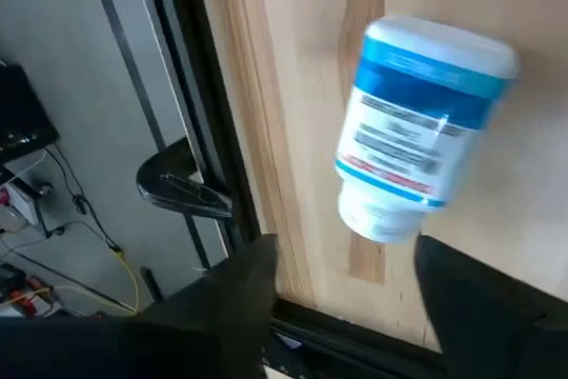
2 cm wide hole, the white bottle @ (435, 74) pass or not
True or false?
False.
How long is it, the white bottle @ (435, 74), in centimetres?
8.7 cm.
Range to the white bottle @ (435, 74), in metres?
0.110 m.
